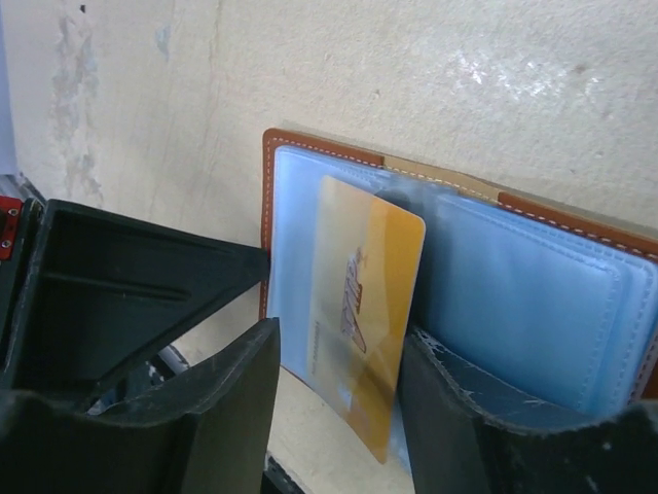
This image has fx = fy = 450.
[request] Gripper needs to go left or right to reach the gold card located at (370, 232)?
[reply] Right
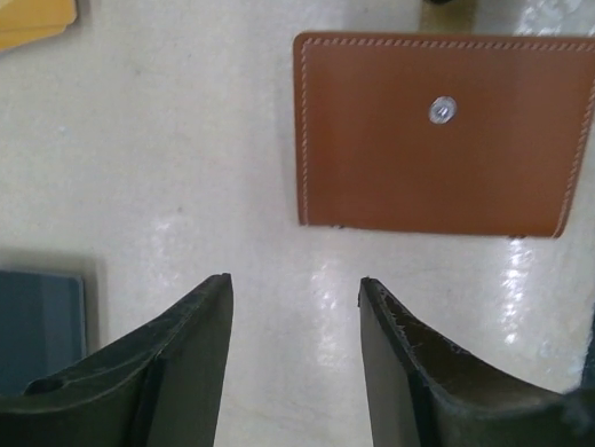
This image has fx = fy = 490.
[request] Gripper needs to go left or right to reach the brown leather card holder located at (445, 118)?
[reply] Right
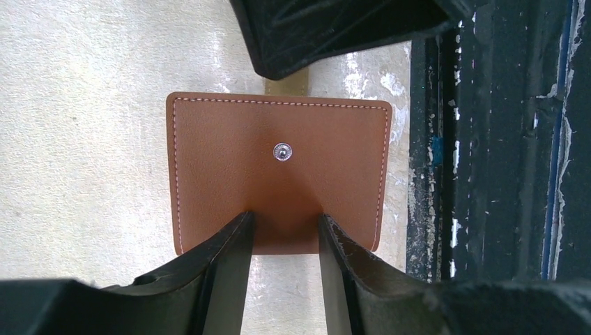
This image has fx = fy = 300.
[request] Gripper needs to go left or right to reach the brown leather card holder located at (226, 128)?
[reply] Left
